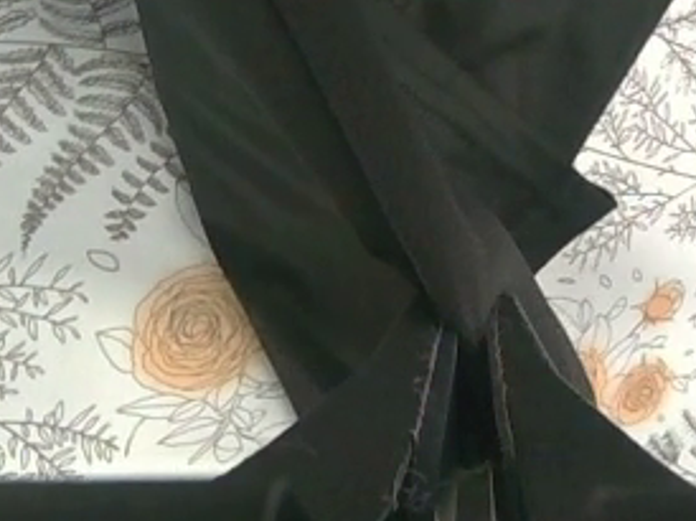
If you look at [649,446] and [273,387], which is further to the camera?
[649,446]

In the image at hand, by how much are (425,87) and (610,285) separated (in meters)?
0.127

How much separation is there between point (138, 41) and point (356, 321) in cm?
9.7

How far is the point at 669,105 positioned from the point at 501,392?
0.870ft

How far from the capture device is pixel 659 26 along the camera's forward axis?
1.073 ft

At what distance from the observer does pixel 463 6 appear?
27.9 centimetres

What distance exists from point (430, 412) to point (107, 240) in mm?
180

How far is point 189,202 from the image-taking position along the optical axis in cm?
27.5

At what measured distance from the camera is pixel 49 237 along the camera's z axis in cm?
26.2

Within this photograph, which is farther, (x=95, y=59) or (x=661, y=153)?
(x=661, y=153)

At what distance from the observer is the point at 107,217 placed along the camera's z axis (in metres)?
0.267

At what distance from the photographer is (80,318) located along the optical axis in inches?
10.78

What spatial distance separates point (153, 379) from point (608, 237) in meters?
0.164

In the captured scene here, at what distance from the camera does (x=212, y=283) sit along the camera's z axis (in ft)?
0.942

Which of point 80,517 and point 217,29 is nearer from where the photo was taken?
point 80,517

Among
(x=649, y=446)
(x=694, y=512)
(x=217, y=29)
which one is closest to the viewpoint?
(x=694, y=512)

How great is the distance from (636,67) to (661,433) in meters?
0.160

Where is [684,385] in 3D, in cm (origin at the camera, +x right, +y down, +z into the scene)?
(13.8, 5.1, 40.0)

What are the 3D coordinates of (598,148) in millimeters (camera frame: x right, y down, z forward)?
(86, -38, 333)

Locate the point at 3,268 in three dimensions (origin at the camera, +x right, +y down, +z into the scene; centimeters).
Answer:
(-8.5, 0.1, 26.0)

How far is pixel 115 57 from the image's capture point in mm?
253

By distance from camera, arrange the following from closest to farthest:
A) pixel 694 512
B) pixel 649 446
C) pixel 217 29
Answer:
pixel 694 512, pixel 217 29, pixel 649 446

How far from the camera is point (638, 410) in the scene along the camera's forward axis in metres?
0.392
